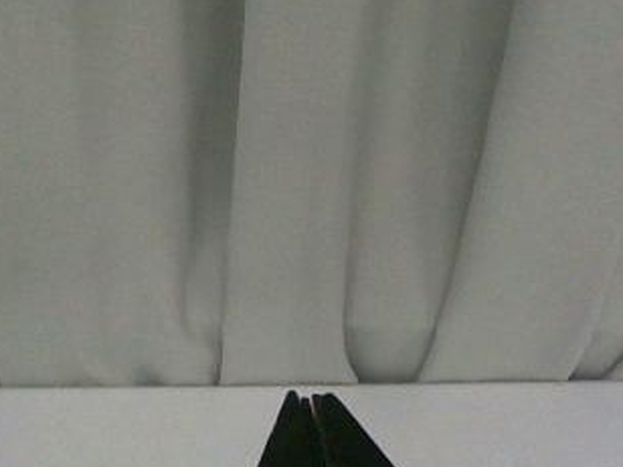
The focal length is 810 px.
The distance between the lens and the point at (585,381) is 21.6 inches.
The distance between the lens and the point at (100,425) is 19.0 inches.
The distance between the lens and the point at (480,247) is 17.1 inches.
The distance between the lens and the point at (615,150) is 15.6 inches.
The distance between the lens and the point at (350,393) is 20.5 inches.
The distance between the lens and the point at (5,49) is 13.4 inches.
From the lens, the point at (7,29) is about 13.2 inches away.
